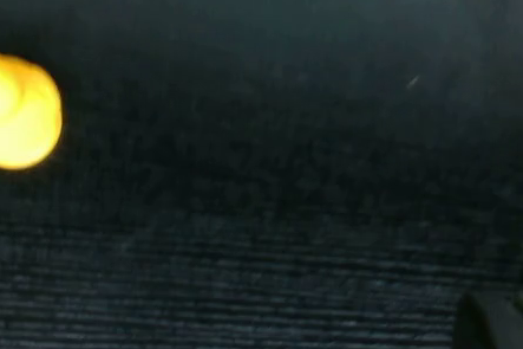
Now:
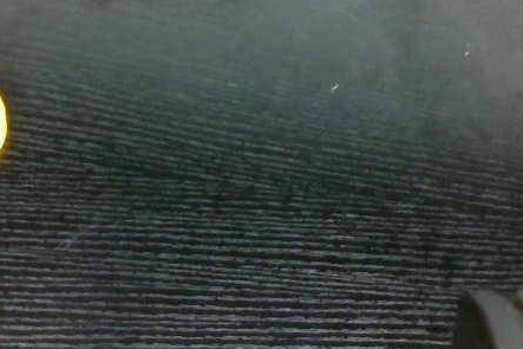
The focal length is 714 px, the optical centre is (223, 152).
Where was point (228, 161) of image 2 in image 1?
[295, 162]
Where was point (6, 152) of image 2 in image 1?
[60, 148]
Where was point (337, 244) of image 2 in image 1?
[407, 254]
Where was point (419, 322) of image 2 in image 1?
hidden
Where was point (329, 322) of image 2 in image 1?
[396, 338]
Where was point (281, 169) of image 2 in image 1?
[351, 172]
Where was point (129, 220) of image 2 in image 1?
[187, 224]
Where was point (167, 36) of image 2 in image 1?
[234, 23]
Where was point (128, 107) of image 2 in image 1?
[189, 101]
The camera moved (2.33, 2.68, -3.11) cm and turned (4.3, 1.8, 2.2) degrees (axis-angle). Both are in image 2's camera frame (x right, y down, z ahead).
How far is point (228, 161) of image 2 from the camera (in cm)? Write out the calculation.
Match in image 1: (295, 162)
Lens distortion: small
Corrected for the turn = (295, 162) rotated by (-4.3, -1.8, -2.2) degrees = (274, 213)
Shift in y = 213 - 161 = 52 px
Pixels from centre = 213 - 152 = 61 px
Depth = (focal length * move down - pixels from centre * move ahead) / shift = (714 * 2.68 - 61 * (-3.11)) / 52 = (1913.52 - (-189.71)) / 52 = 2103.23 / 52 = 40.4 cm
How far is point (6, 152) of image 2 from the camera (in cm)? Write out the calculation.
Match in image 1: (60, 148)
Lens distortion: small
Corrected for the turn = (60, 148) rotated by (-4.3, -1.8, -2.2) degrees = (37, 209)
Shift in y = 209 - 152 = 57 px
Pixels from centre = 209 - 152 = 57 px
Depth = (focal length * move down - pixels from centre * move ahead) / shift = (714 * 2.68 - 57 * (-3.11)) / 57 = (1913.52 - (-177.27)) / 57 = 2090.79 / 57 = 36.7 cm
